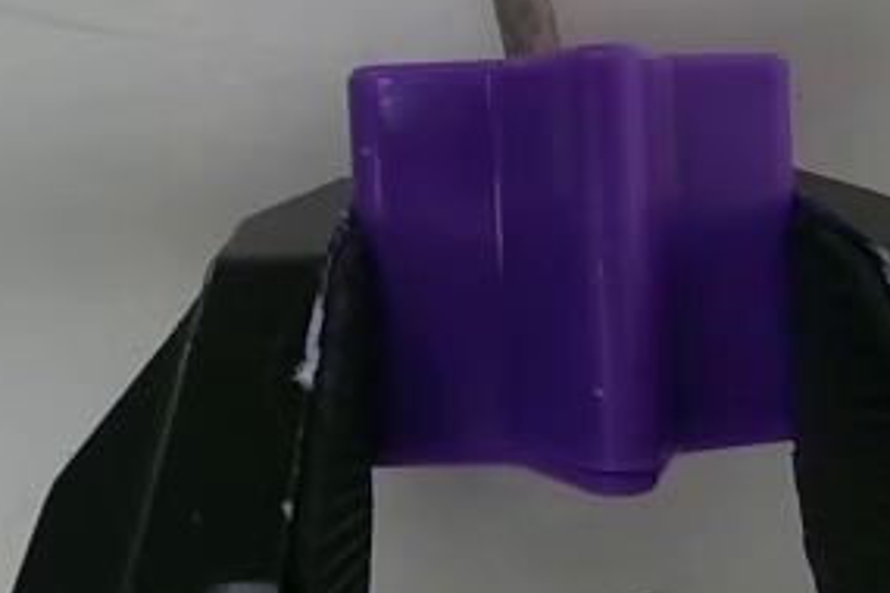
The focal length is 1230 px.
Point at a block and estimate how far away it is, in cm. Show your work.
Pixel: (569, 257)
Edge pixels: (569, 52), (585, 488)
Size in the image = √((585 - 569)² + (488 - 52)²) = 436 px
Actual size ≈ 2.9 cm
Depth = focal length × actual size / size in the image = 1230 × 2.9 / 436 = 8.2 cm
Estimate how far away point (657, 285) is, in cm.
8.2
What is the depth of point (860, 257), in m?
0.075
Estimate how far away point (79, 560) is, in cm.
6.1
